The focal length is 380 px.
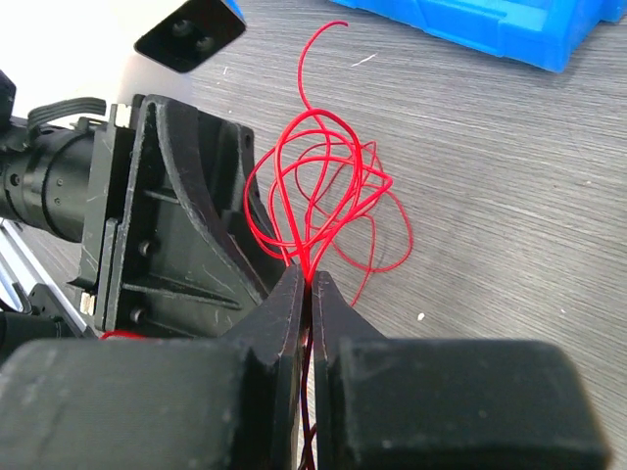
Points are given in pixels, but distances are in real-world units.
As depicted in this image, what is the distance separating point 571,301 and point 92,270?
0.249m

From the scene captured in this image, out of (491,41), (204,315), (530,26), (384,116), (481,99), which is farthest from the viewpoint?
(384,116)

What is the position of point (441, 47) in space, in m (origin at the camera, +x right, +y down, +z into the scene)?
(0.106, -0.157, 0.318)

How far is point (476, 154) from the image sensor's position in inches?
10.81

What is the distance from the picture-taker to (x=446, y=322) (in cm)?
24.8

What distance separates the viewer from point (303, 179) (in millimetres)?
344

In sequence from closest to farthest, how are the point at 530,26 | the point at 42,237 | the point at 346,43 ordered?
the point at 530,26, the point at 346,43, the point at 42,237

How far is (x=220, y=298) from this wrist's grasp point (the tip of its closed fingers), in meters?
0.037

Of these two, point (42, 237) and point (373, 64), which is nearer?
point (373, 64)

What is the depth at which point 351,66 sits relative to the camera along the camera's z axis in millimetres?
361

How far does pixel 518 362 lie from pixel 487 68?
1.033 ft

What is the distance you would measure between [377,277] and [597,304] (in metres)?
0.131

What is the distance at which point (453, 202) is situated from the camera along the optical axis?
0.272 meters

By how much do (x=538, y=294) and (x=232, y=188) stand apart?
18.8cm

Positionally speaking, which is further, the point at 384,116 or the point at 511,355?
the point at 384,116

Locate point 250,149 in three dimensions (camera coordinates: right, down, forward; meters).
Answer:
(-0.035, -0.047, 0.209)

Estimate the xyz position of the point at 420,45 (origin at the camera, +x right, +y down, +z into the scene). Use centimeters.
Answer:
(9.1, -16.4, 33.0)

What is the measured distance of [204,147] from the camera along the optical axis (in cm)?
17.9

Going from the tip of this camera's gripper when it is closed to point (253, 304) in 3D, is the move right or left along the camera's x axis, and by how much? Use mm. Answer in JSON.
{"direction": "left", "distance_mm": 22}

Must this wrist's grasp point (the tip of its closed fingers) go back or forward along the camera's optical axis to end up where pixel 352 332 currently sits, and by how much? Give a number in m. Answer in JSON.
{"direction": "back", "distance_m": 0.063}

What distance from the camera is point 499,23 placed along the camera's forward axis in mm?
241

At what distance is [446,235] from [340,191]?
3.77 inches

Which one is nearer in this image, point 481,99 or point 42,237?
point 481,99

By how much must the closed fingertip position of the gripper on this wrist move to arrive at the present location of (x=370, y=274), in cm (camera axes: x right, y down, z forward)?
(4.4, 1.2, 13.4)

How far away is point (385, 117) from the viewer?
0.323 meters

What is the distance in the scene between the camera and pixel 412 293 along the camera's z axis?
264 mm

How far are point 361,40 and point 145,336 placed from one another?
1.076ft
